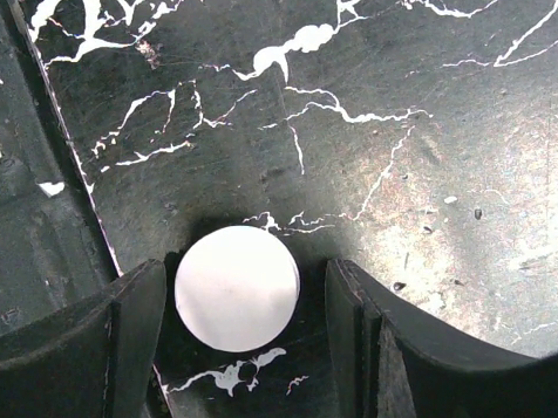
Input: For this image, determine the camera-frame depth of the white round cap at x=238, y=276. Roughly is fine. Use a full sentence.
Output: The white round cap at x=238, y=276 lies at roughly 15 centimetres from the camera.
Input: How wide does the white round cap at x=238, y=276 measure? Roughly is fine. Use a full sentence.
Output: Measured across, the white round cap at x=238, y=276 comes to 4 centimetres.
